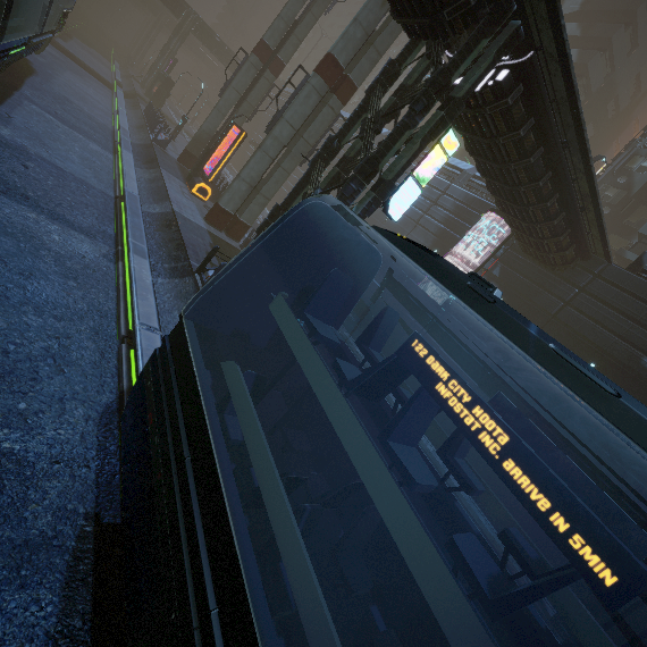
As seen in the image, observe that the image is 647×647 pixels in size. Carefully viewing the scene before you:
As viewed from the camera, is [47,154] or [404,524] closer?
[404,524]

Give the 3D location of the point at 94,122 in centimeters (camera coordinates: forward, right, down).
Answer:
(2409, -1491, -1320)

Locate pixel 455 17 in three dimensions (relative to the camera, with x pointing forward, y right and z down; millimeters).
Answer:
(8928, 3359, -7757)

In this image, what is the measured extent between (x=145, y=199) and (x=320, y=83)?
10.3m

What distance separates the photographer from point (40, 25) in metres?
19.7

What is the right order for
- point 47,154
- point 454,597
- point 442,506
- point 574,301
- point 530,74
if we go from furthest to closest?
1. point 574,301
2. point 47,154
3. point 530,74
4. point 442,506
5. point 454,597

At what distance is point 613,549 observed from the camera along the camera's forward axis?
1.77 meters

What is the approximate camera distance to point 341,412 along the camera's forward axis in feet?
10.6

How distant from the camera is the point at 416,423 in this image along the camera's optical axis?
10.8 feet

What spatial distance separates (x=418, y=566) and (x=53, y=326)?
29.4 feet

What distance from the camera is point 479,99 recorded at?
10.9 meters

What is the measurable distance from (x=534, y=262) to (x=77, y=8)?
110623 mm

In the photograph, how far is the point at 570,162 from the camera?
13.4m

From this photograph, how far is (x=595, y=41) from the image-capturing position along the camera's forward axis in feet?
117

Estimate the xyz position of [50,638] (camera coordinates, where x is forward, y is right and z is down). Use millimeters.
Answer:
(4508, -3225, 3727)

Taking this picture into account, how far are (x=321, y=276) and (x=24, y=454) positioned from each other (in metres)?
5.40

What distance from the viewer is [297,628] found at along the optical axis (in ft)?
12.4

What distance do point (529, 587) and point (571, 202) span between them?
54.7ft

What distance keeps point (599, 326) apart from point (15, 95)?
2997 centimetres

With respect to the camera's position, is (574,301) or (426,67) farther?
(574,301)

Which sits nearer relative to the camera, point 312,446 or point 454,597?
point 454,597

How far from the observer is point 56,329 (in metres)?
8.24

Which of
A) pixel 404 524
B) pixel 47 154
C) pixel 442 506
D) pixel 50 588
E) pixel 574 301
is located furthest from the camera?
pixel 574 301
